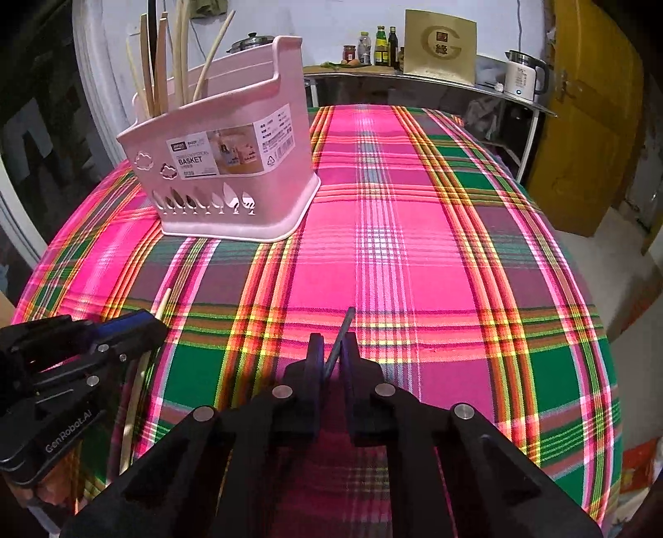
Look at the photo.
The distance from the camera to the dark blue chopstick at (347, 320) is 134mm.
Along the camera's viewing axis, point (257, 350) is 127mm out.
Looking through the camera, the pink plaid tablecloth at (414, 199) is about 196mm away.
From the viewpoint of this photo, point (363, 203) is 196mm away.
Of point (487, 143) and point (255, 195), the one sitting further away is point (487, 143).
